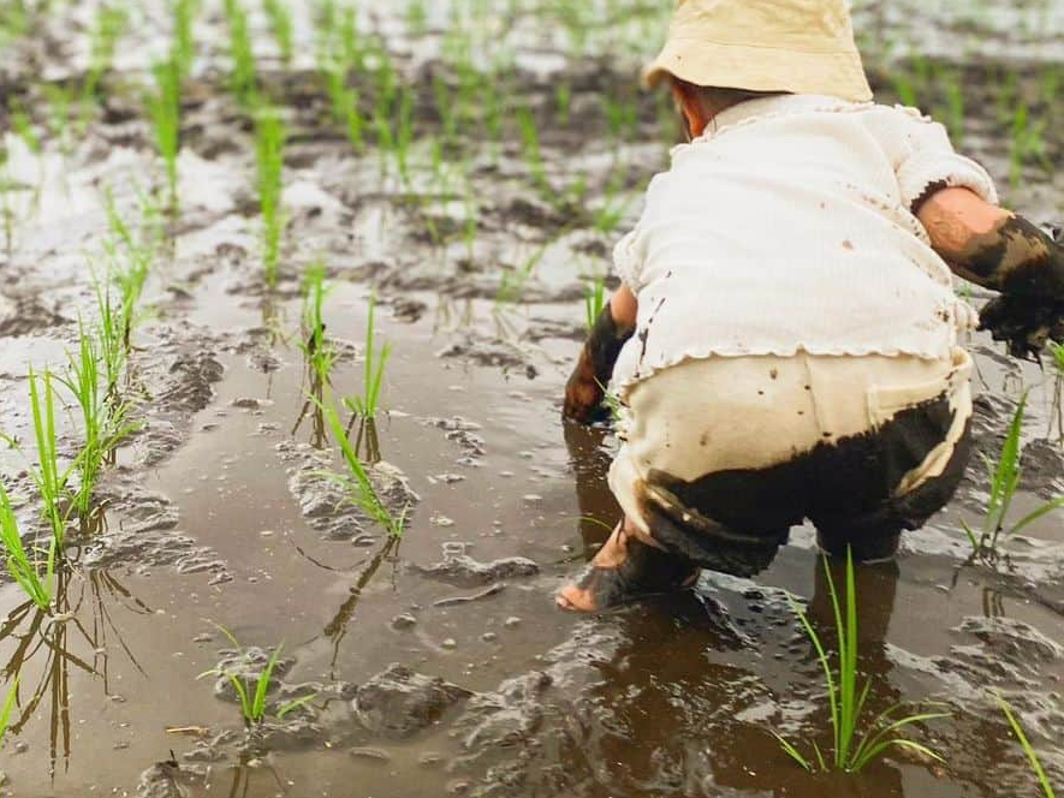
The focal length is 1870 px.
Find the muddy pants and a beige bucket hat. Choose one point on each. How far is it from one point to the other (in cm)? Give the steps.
Muddy pants: pixel (786, 457), depth ≈ 155.0 cm
Beige bucket hat: pixel (764, 22), depth ≈ 168.6 cm
Gap across the image ≈ 37.2 cm
Depth gap = 168.6 - 155.0 = 13.6 cm
Straight-line distance = √(gap across the image² + depth gap²) = √(37.2² + 13.6²) = 39.6 cm
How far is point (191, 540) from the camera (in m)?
1.743
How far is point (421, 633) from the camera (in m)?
1.604
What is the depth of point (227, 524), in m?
1.773
